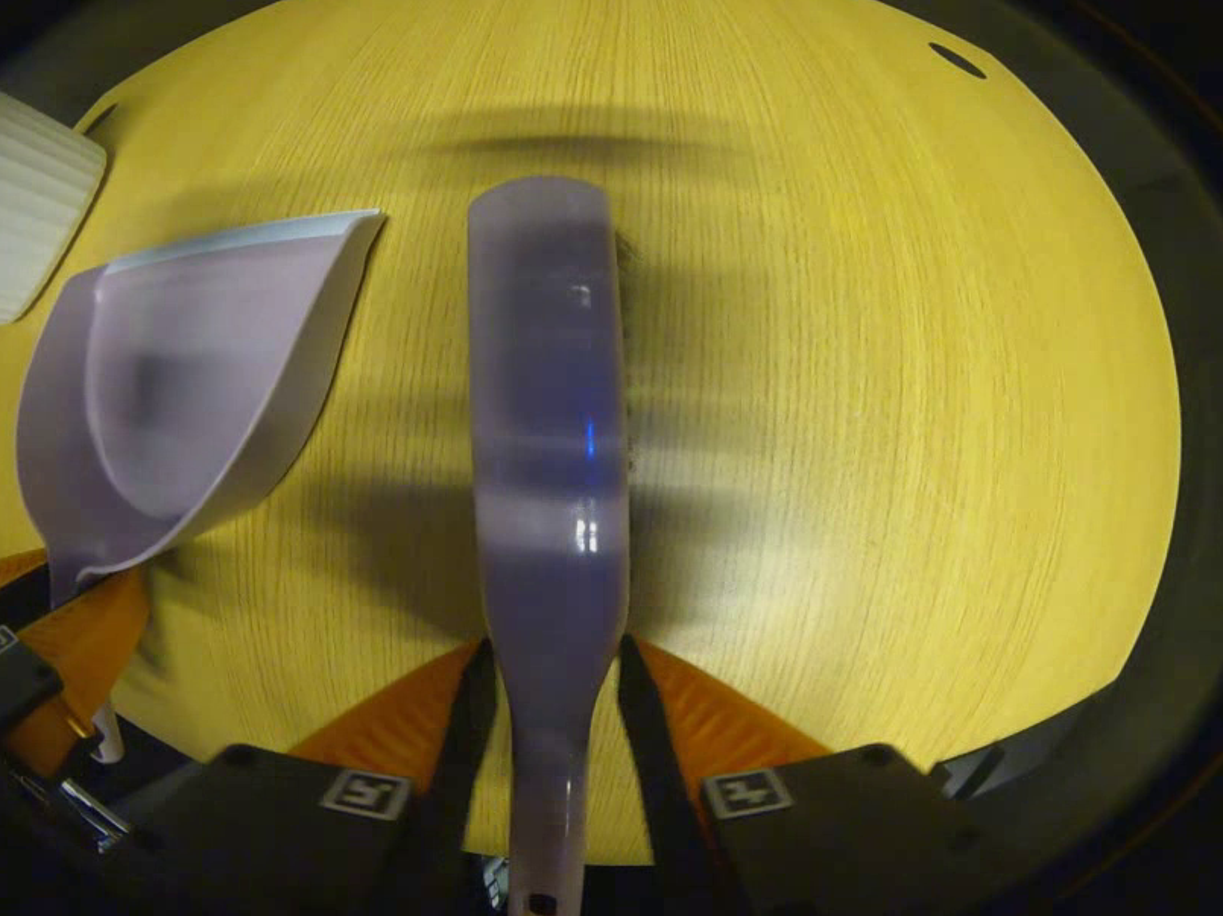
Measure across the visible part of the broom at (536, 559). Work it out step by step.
True size ≈ 3.5 cm
Edge pixels: (478, 561), (627, 556)
Apparent size = √((627 - 478)² + (561 - 556)²) = 149 px
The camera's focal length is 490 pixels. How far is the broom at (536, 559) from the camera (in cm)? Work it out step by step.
Distance from the camera = focal length × true size / apparent size = 490 × 3.5 / 149 = 11.5 cm
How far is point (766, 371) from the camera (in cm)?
12.4
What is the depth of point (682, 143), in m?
0.121
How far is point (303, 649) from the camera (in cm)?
15.4
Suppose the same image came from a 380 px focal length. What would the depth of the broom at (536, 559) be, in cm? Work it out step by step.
Distance from the camera = focal length × true size / apparent size = 380 × 3.5 / 149 = 8.9 cm
